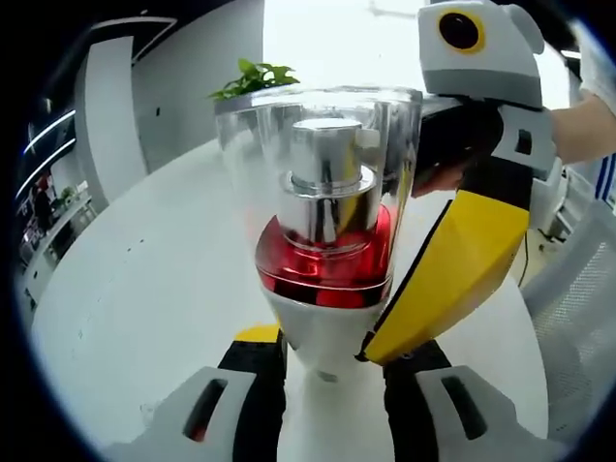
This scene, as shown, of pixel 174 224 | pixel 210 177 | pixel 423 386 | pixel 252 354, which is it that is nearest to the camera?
pixel 423 386

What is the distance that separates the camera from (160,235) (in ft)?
0.990

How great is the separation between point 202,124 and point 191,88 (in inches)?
20.76

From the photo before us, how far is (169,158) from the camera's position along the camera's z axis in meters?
2.272

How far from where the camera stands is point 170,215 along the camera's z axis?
14.09 inches

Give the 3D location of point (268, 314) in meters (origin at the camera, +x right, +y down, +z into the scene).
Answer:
(-0.037, 0.076, 0.177)

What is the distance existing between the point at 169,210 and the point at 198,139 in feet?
7.655

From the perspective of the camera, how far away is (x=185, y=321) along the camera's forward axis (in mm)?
171

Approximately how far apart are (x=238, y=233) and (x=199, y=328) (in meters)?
0.148

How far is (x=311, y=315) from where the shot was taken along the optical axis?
6.1 centimetres

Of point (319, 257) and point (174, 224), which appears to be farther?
point (174, 224)

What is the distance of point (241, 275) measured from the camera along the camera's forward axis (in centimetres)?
21.9

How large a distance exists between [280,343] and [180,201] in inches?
17.44

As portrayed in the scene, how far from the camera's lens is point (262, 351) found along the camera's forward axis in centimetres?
7.8

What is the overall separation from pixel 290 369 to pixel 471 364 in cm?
15.4

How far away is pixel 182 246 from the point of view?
271 millimetres

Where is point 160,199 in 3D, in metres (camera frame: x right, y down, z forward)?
(-0.404, -0.088, 0.446)

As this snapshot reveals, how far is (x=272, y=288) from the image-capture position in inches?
2.44

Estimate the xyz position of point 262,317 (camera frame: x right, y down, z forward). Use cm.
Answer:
(-4.3, 7.9, 17.5)

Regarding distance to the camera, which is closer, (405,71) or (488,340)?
(488,340)

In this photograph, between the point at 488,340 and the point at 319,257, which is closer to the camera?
the point at 319,257

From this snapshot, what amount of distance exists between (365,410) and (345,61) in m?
2.251

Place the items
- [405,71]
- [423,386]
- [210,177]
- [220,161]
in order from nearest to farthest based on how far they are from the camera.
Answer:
[423,386]
[210,177]
[220,161]
[405,71]
